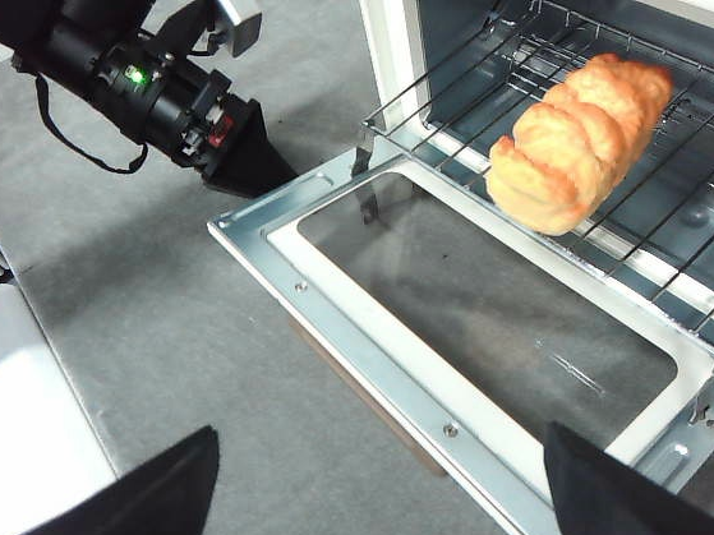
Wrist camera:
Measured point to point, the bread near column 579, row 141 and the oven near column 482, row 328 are 133 mm apart.
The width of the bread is 57 mm.
